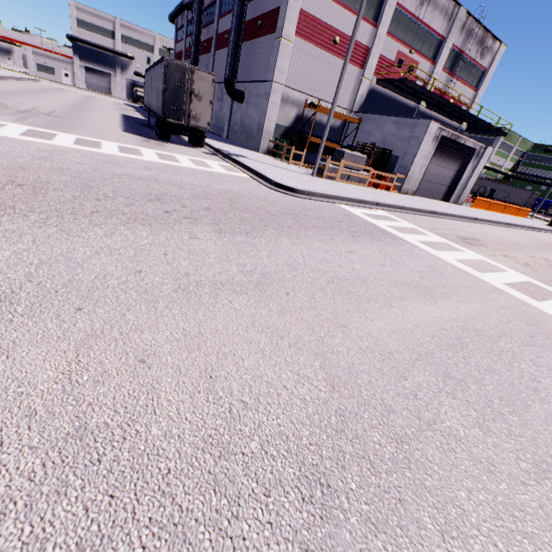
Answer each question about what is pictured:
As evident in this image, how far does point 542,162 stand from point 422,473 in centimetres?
9857

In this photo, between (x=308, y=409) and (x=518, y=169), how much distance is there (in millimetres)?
99898

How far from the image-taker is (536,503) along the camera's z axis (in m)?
2.18

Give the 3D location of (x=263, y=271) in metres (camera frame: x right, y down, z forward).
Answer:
(-0.21, -0.08, 4.59)

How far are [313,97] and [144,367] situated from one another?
24894mm

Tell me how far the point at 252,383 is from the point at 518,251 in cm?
1508

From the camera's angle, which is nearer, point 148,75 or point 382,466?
point 382,466

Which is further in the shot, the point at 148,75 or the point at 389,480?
the point at 148,75

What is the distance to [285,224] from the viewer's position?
7262 millimetres

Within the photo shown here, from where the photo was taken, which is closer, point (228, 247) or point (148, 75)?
point (228, 247)

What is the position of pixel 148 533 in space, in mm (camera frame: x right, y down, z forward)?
(-691, 1398, 1499)

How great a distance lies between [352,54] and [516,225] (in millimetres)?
18826

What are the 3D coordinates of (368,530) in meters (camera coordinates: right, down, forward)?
(0.59, 1.62, 1.75)

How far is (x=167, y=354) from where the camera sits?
2.60 meters

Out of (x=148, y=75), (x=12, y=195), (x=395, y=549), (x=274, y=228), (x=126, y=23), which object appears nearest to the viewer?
(x=395, y=549)

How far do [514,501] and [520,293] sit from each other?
655 cm

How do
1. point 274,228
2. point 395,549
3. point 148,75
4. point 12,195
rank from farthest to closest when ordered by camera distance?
point 148,75
point 274,228
point 12,195
point 395,549

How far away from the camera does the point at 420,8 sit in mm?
22406

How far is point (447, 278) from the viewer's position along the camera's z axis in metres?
6.61

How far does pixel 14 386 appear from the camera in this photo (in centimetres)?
200

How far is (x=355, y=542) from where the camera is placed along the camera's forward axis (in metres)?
1.68

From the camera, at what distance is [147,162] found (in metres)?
9.91

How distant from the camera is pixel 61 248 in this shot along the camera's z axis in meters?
3.72
